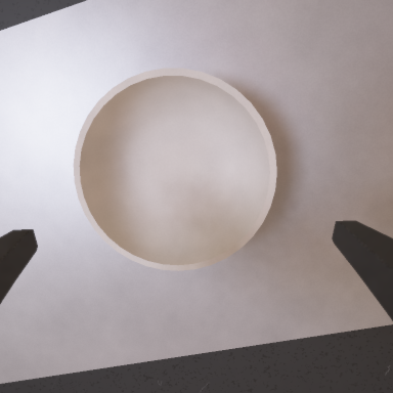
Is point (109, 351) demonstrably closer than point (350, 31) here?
No

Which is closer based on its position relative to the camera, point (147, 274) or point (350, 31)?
point (350, 31)

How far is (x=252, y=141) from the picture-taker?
0.462ft

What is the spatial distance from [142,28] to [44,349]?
208mm

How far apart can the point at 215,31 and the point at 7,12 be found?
10.9 cm

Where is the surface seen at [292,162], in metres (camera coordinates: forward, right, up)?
(0.161, 0.051, 0.018)

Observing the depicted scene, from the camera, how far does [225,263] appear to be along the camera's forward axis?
0.176m

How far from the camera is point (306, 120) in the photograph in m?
0.155

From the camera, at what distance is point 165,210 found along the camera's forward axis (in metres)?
0.165

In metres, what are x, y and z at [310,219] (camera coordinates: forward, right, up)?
(0.167, 0.063, -0.013)

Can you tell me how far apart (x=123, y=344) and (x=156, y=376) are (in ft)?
0.110

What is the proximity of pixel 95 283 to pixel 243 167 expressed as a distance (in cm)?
11.5

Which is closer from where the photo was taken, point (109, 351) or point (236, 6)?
point (236, 6)

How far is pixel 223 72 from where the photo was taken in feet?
0.497

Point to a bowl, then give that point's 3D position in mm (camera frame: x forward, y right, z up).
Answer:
(175,169), at (160, -11, 15)

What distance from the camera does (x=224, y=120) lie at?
0.478 ft

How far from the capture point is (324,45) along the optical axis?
0.147m

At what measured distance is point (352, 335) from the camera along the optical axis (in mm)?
185
